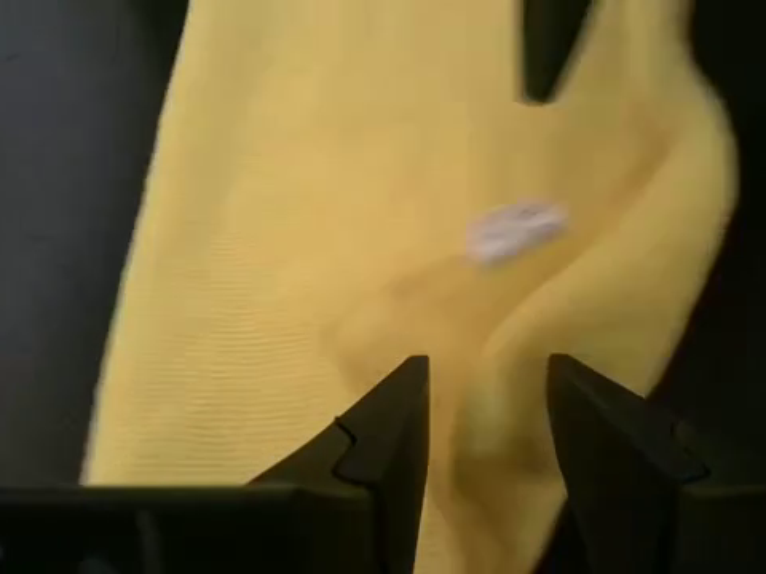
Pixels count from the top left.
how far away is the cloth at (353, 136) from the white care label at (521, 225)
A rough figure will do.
Roughly 6cm.
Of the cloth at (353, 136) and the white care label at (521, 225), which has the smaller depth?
That would be the white care label.
